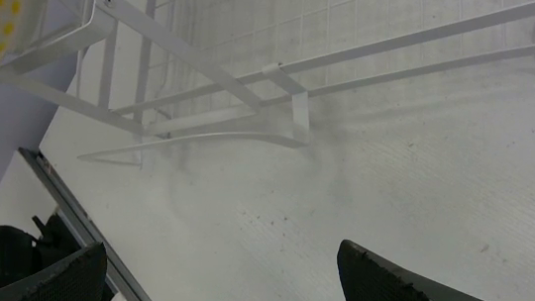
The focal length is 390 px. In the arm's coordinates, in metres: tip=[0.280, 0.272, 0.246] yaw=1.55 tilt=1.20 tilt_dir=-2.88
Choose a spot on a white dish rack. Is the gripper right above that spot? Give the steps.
White dish rack: pixel (256, 30)
Where the gripper would land: (381, 266)
Error right in the image ≈ -0.116 m
Error up in the image ≈ 0.277 m
Image right, in the arm's axes = (cos(yaw), sin(yaw)) = (cos(1.55), sin(1.55)) = (0.021, 1.000)
Image up, in the arm's axes = (-sin(yaw), cos(yaw)) = (-1.000, 0.021)
Move = error right × image right + error up × image up = -0.116 × (0.021, 1.000) + 0.277 × (-1.000, 0.021) = (-0.279, -0.110) m
New position = tip + move = (0.280, 0.272) + (-0.279, -0.110) = (0.001, 0.162) m
Length of the move = √((-0.279)² + (-0.110)²) = 0.300 m
Lined up (within 0.02 m)? 0.300 ≥ 0.02, so no
